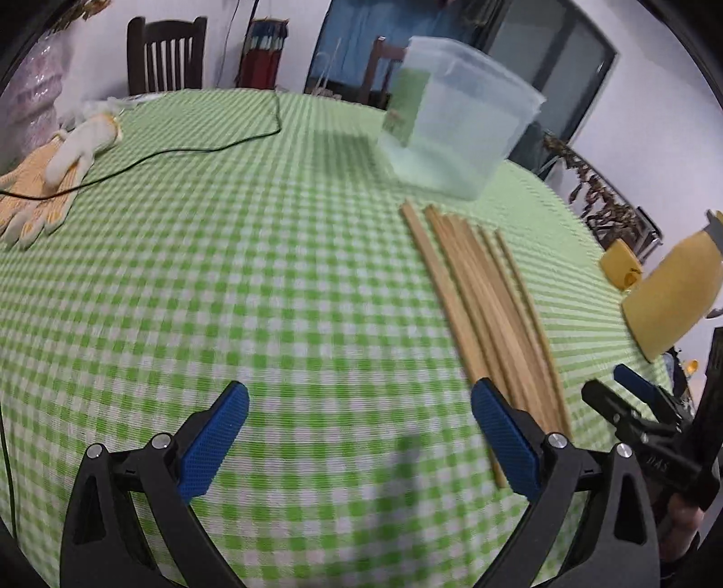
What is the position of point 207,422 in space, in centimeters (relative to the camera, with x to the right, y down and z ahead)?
(-4.7, 3.7, 7.2)

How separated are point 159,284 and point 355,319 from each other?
100 mm

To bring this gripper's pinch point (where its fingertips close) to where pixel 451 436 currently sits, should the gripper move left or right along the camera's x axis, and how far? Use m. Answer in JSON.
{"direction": "right", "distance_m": 0.041}

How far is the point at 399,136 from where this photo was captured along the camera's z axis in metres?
0.271

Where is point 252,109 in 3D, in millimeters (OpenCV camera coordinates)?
(-151, -277, 300)

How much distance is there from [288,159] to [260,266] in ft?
0.444

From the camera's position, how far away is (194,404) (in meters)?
0.086

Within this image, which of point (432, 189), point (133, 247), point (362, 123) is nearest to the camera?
point (133, 247)

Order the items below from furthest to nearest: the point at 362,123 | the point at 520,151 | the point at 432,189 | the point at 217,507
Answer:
the point at 520,151
the point at 362,123
the point at 432,189
the point at 217,507

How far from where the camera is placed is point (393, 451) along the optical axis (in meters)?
0.098

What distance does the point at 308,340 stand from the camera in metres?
0.118

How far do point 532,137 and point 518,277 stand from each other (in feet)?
8.700

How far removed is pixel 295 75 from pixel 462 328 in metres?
1.960

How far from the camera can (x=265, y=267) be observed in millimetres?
136

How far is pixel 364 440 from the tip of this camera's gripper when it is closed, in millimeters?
37

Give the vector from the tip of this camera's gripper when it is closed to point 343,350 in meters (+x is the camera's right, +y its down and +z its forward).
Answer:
(-0.006, -0.015, -0.010)

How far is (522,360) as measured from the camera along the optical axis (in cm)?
14.3

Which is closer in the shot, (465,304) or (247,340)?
(247,340)

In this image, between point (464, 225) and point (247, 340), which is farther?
point (464, 225)

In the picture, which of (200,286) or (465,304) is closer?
(200,286)

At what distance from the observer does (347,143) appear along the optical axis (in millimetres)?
276

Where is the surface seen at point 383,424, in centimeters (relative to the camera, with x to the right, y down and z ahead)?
(1.0, 4.8, 10.4)

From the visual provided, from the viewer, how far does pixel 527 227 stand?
288 mm

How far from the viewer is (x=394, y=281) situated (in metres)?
0.156

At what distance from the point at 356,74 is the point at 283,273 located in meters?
3.193

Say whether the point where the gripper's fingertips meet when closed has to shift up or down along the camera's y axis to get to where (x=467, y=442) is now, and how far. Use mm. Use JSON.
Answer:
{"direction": "down", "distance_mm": 27}

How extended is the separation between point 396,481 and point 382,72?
3361mm
